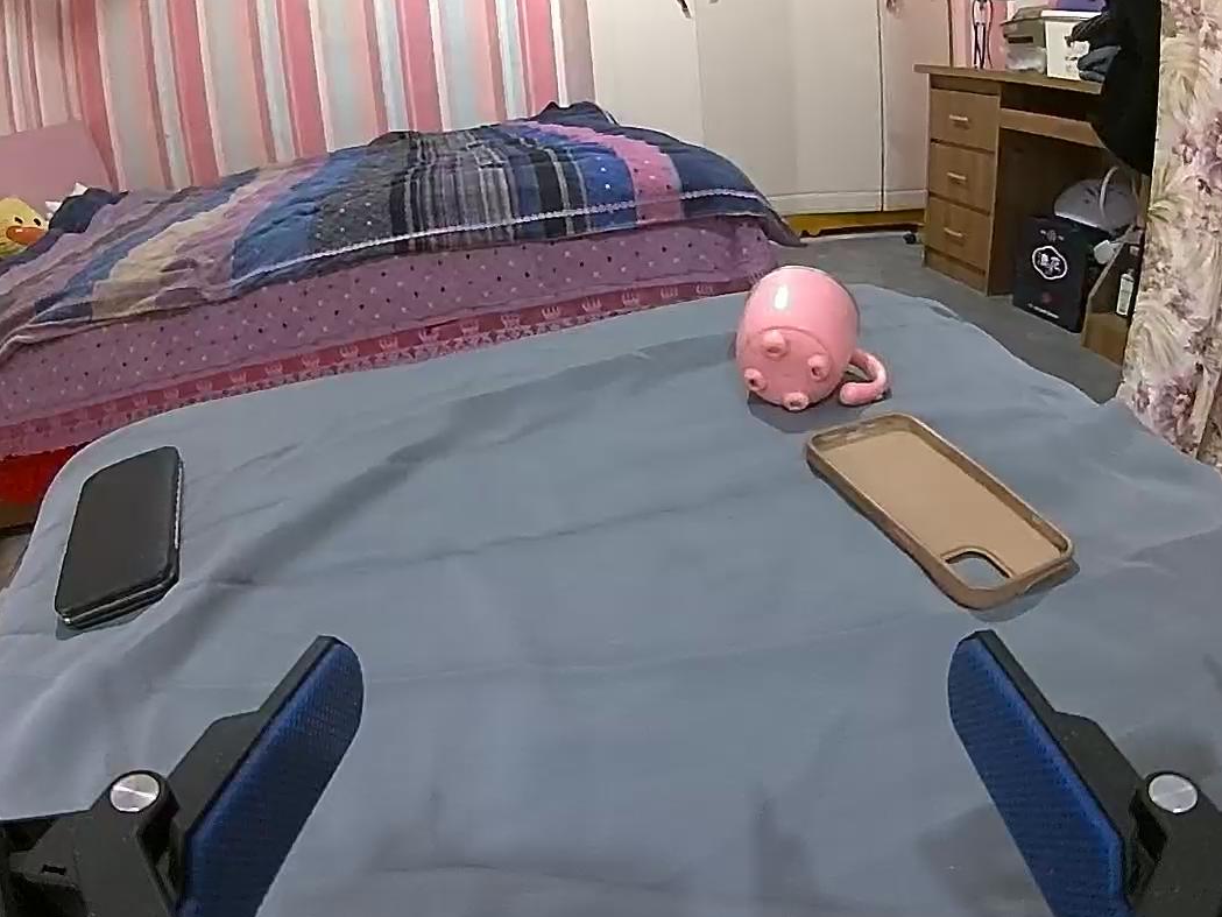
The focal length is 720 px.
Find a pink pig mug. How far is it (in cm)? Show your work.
Position in the image: (797, 339)
Opposite edges: (767, 273), (825, 397)
Apparent size = √((825 - 767)² + (397 - 273)²) = 137 px
Actual size ≈ 8.7 cm
Depth = focal length · actual size / apparent size = 720 · 8.7 / 137 = 45.7 cm
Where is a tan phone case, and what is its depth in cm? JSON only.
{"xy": [919, 486], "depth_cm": 35.5}
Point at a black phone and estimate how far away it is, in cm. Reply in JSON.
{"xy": [124, 534], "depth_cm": 33.4}
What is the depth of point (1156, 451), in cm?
37.1
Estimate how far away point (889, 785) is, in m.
0.21
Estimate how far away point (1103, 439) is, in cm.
38.1
